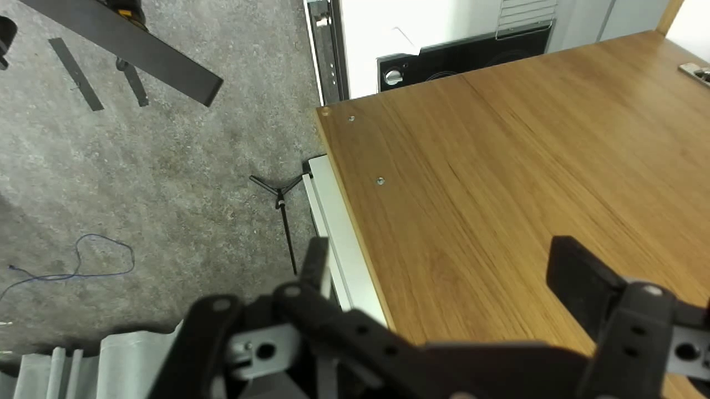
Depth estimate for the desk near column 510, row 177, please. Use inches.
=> Looks like 15.5 in.
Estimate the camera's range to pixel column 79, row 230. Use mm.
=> About 2460 mm.
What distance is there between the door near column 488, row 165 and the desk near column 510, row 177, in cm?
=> Around 2.5 cm, point to point.
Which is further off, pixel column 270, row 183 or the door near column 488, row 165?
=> Pixel column 270, row 183, it's more distant.
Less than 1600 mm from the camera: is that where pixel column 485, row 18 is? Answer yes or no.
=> yes
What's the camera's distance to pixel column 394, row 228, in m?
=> Depth: 0.358 m.
